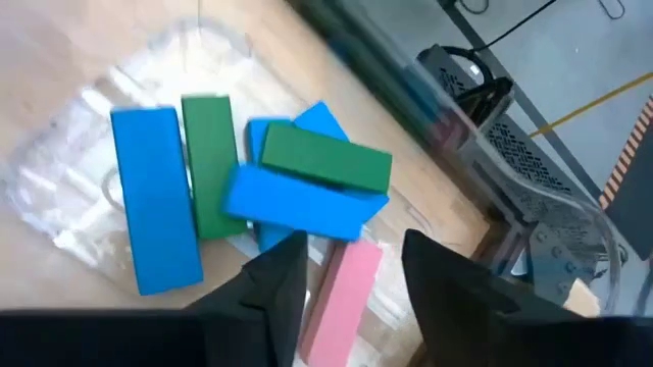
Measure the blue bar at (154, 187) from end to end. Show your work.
Actual size ≈ 8.8 cm
Endpoints: (142, 109), (171, 287)
Size in pixels = √((171 - 142)² + (287 - 109)²) = 180 px
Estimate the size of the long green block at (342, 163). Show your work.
Actual size ≈ 7.3 cm
Endpoints: (265, 142), (389, 177)
Size in pixels = √((389 - 265)² + (177 - 142)²) = 129 px
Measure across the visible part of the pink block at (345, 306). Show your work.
Actual size ≈ 2.7 cm
Endpoints: (319, 297), (361, 312)
Size in pixels = √((361 - 319)² + (312 - 297)²) = 45 px
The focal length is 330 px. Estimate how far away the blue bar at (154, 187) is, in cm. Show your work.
Depth = focal length · actual size / size in pixels = 330 · 8.8 / 180 = 16.1 cm
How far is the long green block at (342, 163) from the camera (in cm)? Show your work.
Depth = focal length · actual size / size in pixels = 330 · 7.3 / 129 = 18.7 cm
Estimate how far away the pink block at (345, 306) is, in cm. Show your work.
Depth = focal length · actual size / size in pixels = 330 · 2.7 / 45 = 19.8 cm
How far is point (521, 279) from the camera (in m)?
0.239
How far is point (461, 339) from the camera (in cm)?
7.0
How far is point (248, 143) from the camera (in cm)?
18.3
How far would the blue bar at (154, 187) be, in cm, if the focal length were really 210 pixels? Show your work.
Depth = focal length · actual size / size in pixels = 210 · 8.8 / 180 = 10.3 cm
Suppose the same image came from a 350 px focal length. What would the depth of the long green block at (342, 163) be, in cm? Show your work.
Depth = focal length · actual size / size in pixels = 350 · 7.3 / 129 = 19.8 cm
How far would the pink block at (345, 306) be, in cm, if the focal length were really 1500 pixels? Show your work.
Depth = focal length · actual size / size in pixels = 1500 · 2.7 / 45 = 90.0 cm
